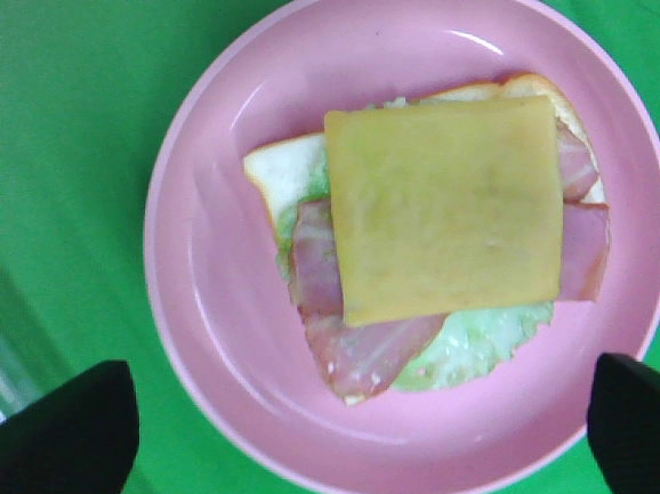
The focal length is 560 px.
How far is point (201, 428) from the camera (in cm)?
24.7
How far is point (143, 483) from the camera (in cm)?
24.7
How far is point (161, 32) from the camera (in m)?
0.214
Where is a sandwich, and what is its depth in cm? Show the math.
Position in the image: (437, 217)
Endpoints: (289, 286), (598, 175)
Size in pixels = √((598 − 289)² + (286 − 175)²) = 328 px
Real size ≈ 13.1 cm
Distance = focal length × real size ÷ size in pixels = 560 × 13.1 ÷ 328 = 22.4 cm
